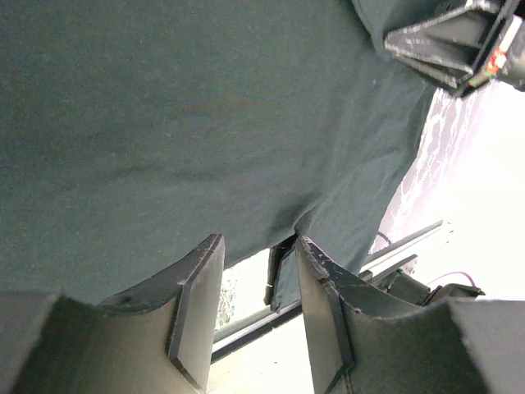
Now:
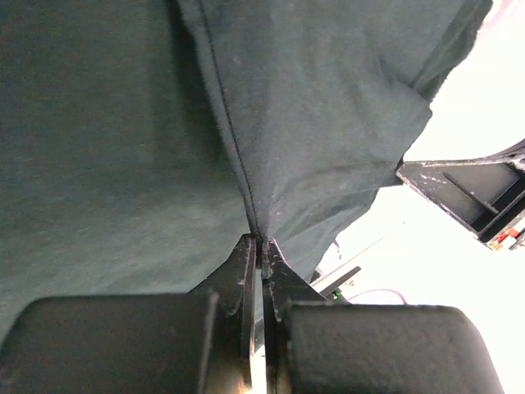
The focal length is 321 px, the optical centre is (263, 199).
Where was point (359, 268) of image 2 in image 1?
[416, 255]
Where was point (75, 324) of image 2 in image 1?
on the gripper
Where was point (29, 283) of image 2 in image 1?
[238, 137]
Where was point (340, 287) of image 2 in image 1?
[400, 268]
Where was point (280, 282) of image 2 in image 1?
on the gripper
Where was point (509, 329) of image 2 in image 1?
out of view
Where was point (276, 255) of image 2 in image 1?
on the gripper
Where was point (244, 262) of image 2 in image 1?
on the gripper
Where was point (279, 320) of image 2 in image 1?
on the gripper
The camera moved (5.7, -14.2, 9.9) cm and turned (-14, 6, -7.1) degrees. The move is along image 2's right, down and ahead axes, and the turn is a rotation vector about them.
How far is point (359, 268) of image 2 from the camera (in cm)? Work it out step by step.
In image 1: (416, 255)
Lens distortion: small
Without the rotation = (416, 255) rotated by (14, -6, 7.1) degrees = (371, 191)
Shift in y = 191 - 268 = -77 px
Pixels from centre = 191 - 199 = -8 px
Depth = (focal length · move down - pixels from centre · move ahead) / shift = (321 · (-14.2) - (-8) · 9.9) / (-77) = (-4558.2 - (-79.2)) / (-77) = -4479 / (-77) = 58.2 cm
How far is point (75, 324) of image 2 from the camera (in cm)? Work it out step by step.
In image 1: it moves with the camera, so can't triangulate
Estimated depth ≈ 3.2 cm
